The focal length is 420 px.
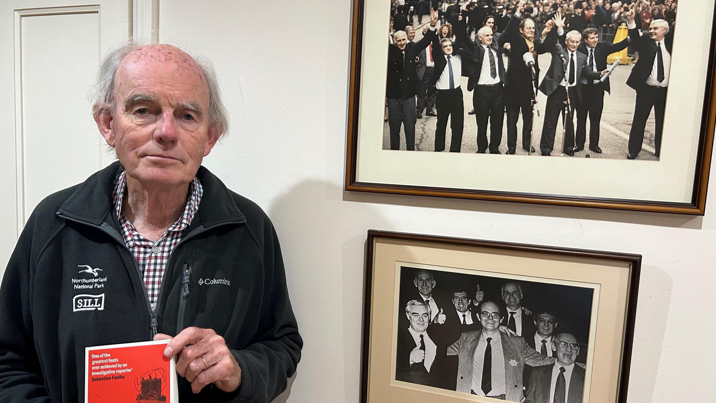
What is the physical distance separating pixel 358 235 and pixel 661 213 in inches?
25.4

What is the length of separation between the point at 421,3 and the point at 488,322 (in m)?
0.73

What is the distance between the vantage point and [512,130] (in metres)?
0.92

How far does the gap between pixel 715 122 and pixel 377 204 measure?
2.29ft

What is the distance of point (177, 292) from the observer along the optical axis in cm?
88

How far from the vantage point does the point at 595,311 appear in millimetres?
901

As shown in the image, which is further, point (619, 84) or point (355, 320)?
point (355, 320)

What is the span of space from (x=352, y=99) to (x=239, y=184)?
1.28ft

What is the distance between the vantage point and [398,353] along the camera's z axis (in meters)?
1.03

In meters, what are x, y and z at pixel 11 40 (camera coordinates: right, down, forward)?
(-1.04, -0.48, 1.27)

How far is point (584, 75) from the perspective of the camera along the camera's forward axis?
34.0 inches

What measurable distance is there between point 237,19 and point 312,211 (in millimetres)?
532

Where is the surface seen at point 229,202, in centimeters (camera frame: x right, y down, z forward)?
(-30, 0, 99)

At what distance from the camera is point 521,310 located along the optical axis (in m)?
0.94

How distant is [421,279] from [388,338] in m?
0.17

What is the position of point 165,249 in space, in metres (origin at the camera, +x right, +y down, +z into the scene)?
(-0.42, 0.11, 0.93)

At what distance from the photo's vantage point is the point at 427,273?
100cm

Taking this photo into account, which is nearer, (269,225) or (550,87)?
(550,87)

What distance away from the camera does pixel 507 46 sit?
0.90 m

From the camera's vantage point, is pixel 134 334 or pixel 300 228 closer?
pixel 134 334

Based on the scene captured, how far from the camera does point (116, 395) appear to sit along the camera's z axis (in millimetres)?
729
